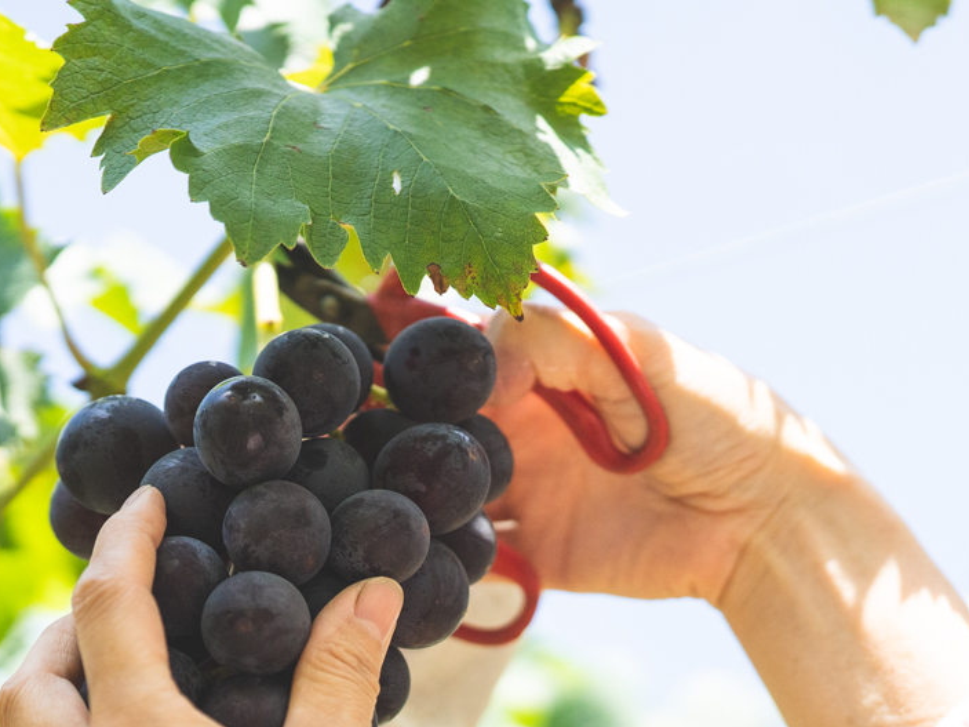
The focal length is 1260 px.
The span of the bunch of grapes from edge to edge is 3.9 inches.
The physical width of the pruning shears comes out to 4.0 inches.
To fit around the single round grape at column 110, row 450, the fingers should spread 1.1 inches.
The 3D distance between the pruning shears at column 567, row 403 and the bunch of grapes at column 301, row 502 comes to 4.4 inches.
